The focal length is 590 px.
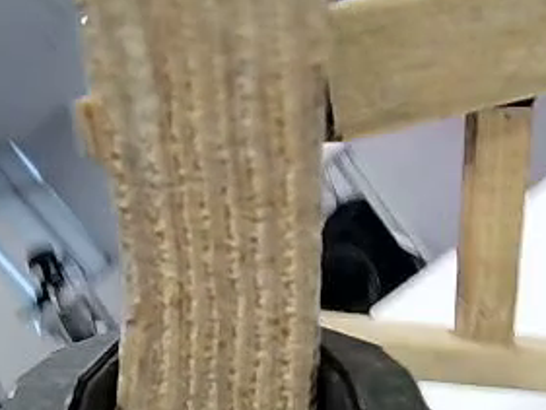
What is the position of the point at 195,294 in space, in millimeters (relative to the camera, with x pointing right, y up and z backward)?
(-10, -11, -75)

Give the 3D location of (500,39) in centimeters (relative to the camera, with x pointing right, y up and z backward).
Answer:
(3.9, 2.8, -11.3)

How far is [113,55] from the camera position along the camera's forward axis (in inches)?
2.99

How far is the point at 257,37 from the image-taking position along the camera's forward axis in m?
0.08

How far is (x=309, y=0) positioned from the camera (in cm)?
7.8

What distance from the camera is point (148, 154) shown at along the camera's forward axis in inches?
2.97

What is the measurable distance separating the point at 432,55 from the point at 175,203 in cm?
6.1

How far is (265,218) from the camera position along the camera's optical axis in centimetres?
7.6

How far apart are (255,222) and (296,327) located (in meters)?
0.01

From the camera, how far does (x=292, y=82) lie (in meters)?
0.08

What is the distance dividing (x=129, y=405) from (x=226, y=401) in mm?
13

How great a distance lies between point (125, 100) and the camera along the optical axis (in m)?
0.07

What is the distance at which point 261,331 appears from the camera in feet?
0.25

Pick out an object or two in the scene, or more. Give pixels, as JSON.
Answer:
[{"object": "crossbar", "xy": [537, 370]}]
